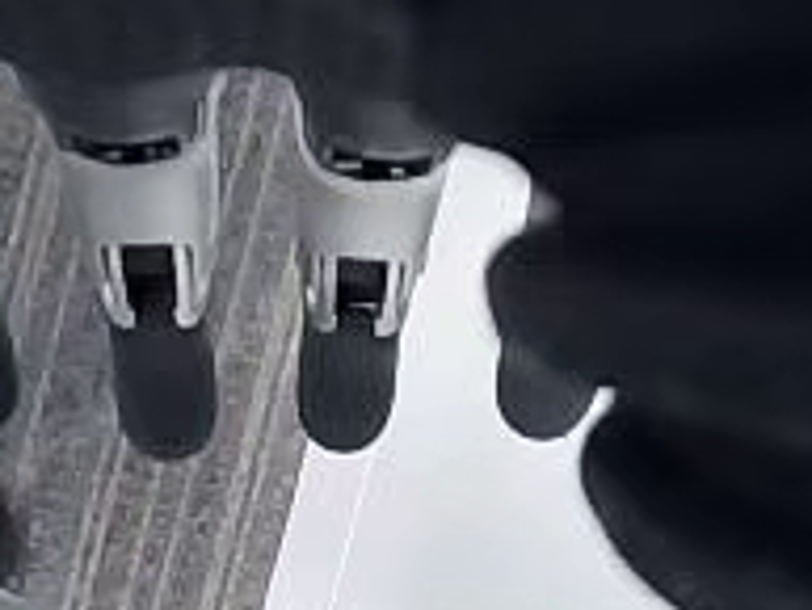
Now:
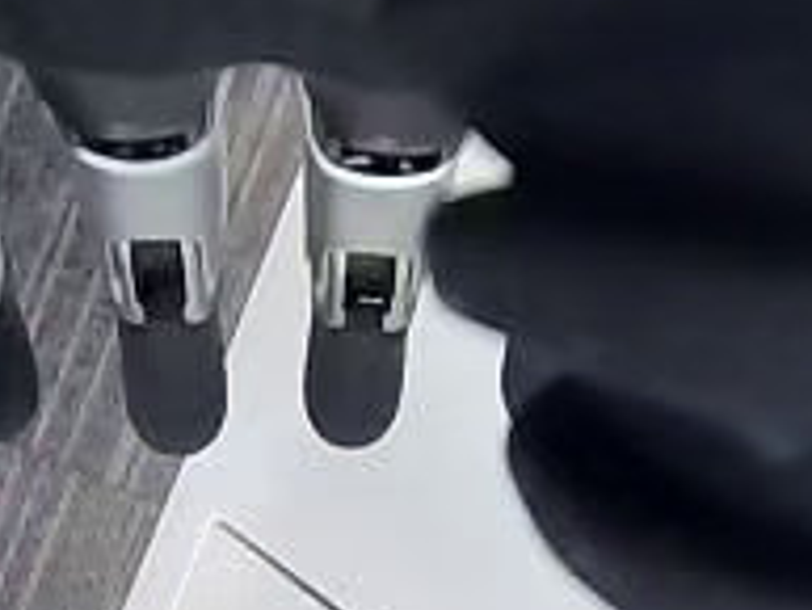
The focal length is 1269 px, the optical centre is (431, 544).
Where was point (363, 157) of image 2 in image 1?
on the gripper
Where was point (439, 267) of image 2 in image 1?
on the gripper
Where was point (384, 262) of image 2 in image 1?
on the gripper
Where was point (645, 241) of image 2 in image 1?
on the gripper
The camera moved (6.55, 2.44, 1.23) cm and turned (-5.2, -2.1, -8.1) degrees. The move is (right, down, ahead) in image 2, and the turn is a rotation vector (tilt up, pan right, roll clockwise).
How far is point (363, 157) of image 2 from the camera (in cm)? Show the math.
Same point in image 1: it moves with the camera, so can't triangulate
Depth: about 14.7 cm
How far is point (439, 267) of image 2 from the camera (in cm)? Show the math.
Same point in image 1: it moves with the camera, so can't triangulate
Depth: about 6.9 cm
